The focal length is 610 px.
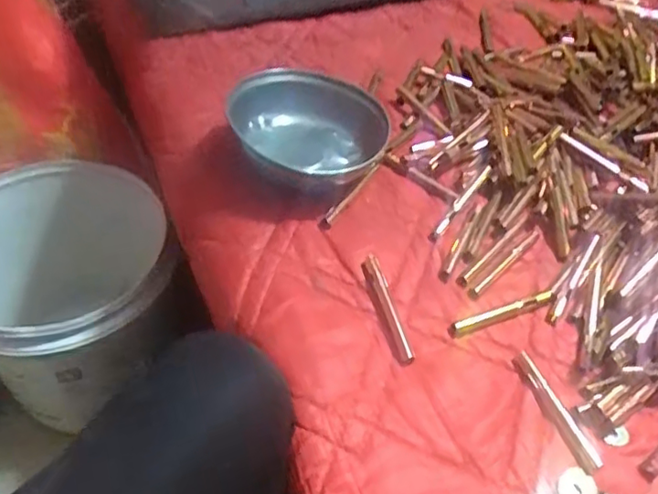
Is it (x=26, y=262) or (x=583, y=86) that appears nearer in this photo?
(x=583, y=86)

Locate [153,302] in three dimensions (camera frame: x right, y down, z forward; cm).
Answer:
(-19.2, 6.0, 66.3)

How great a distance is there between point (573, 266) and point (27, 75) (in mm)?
828

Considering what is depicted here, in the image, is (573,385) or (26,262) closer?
(573,385)

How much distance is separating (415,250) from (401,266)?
2.4 centimetres

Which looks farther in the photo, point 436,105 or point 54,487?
point 436,105

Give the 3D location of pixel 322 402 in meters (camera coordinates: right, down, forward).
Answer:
(-0.004, 0.101, 0.396)

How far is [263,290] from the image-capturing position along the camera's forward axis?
0.456 m

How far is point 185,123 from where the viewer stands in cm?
86.9

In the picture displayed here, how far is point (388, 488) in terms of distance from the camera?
1.189ft

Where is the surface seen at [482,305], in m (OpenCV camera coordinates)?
(0.117, 0.044, 0.463)

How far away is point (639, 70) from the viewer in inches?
25.99

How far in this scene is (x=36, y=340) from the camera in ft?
2.102

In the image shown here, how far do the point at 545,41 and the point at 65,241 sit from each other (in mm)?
648

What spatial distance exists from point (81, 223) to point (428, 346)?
0.546 m

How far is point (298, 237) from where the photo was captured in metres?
0.483

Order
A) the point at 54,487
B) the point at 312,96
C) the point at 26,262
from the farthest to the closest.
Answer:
the point at 26,262
the point at 312,96
the point at 54,487

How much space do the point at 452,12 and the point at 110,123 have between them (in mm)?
496

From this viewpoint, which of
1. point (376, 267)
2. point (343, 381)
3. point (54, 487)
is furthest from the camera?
point (376, 267)

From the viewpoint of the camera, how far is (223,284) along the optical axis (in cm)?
46.9

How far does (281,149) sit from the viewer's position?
1.827 ft

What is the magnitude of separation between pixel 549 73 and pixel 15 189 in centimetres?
65.2

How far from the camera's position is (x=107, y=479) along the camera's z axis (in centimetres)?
34.6
